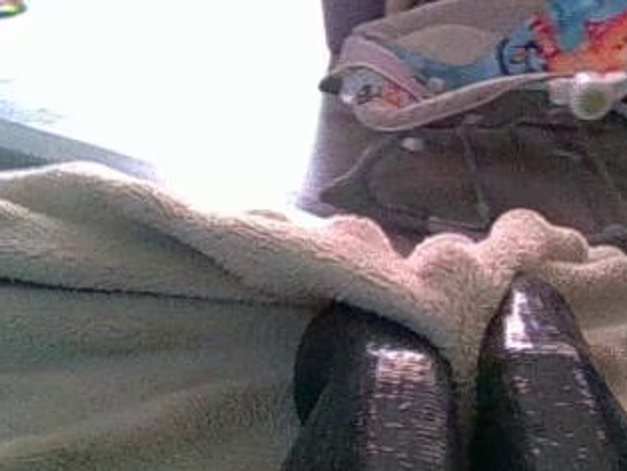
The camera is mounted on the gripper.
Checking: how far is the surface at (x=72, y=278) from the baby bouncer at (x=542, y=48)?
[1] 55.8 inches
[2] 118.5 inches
[1]
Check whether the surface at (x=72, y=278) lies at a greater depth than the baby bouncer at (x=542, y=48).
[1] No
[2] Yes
[1]
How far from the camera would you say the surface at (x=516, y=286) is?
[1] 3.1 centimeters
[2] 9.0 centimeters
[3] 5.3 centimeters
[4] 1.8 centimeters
[2]
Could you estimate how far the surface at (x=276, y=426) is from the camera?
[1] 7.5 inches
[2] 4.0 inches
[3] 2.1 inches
[2]
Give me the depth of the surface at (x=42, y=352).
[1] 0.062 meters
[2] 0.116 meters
[2]
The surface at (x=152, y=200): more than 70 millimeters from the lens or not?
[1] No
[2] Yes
[2]
